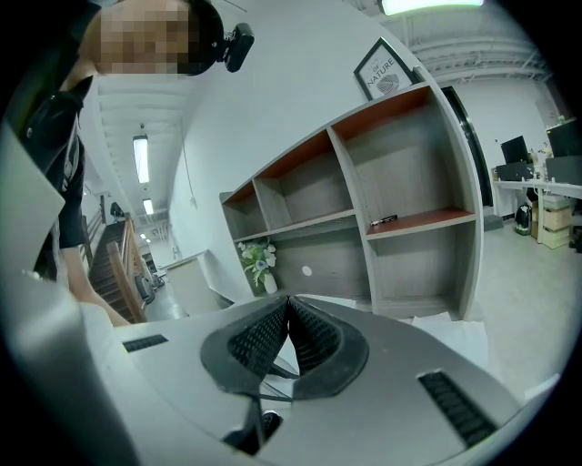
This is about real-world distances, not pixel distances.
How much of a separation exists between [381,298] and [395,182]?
38.4cm

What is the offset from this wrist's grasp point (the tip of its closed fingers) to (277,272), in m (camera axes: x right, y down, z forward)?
(-0.068, 0.182, 0.629)

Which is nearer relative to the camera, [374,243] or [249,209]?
[374,243]

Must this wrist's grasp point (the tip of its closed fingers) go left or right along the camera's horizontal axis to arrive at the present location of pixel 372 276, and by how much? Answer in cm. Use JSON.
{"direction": "right", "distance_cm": 20.9}

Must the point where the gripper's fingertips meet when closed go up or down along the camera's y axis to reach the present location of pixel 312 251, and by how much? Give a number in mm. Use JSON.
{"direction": "down", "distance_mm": 36}

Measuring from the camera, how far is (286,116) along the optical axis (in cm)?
45.6

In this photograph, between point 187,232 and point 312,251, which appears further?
point 187,232

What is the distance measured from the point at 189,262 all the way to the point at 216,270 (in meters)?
0.53

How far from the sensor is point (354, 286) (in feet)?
1.56

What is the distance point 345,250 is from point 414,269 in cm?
23.8

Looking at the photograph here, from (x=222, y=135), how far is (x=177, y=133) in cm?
170.9

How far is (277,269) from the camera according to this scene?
28.66 inches

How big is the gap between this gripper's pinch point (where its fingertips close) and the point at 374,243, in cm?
34.6

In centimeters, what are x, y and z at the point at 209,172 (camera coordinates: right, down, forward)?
(-66.6, -46.9, 97.3)

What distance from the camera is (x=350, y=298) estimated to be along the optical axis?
0.49m

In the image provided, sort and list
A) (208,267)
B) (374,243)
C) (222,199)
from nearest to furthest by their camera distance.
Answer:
(374,243)
(222,199)
(208,267)

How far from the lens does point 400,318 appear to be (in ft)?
0.98

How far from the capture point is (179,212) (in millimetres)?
2155

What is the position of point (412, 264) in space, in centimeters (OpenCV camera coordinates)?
(37.1, 10.5, 33.4)

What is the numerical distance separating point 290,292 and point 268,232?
37.3cm

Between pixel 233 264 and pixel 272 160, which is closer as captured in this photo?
pixel 272 160

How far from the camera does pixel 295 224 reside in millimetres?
410

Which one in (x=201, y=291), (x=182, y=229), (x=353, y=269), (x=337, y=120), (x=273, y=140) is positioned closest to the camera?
(x=337, y=120)

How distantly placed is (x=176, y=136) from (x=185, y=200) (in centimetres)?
108.3

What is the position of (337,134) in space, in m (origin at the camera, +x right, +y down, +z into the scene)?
(0.121, -0.250, 0.305)

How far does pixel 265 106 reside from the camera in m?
0.50

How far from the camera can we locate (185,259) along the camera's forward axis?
893 millimetres
